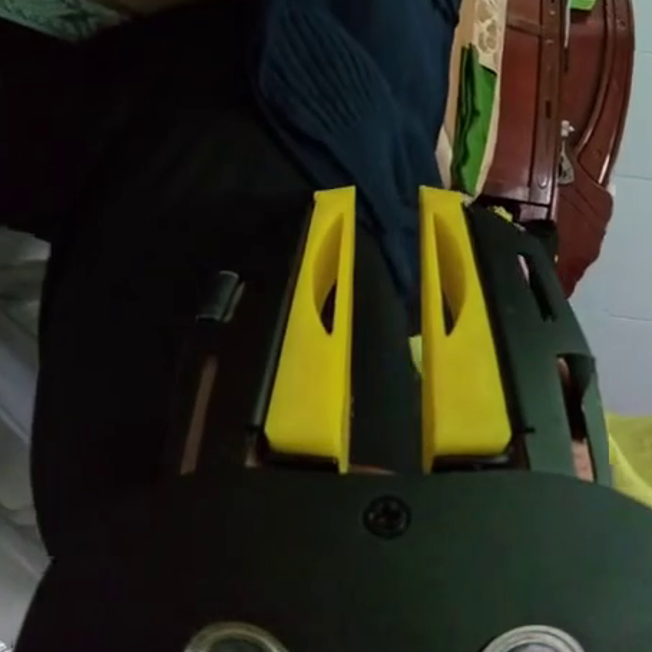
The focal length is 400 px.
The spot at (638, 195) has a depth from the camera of 112.1 centimetres.
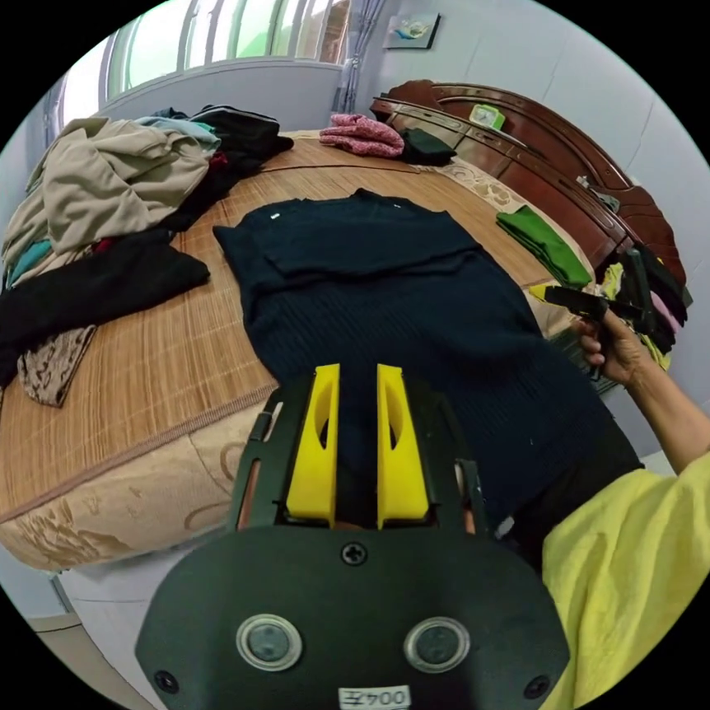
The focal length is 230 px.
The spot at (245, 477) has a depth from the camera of 6.4 centimetres.
